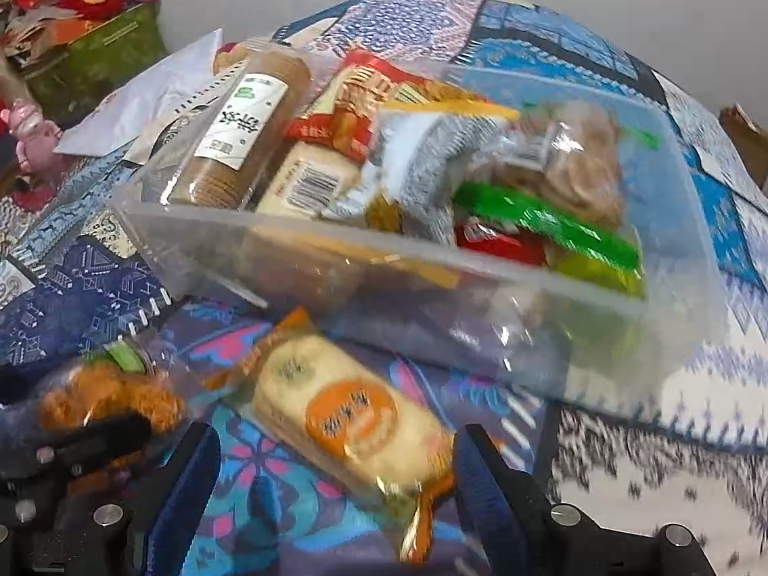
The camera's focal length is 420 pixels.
The distance between the camera and the orange label at <351, 419> comes out to 13.6 centimetres.
For the orange label at <351, 419>, the width is 3.0 centimetres.
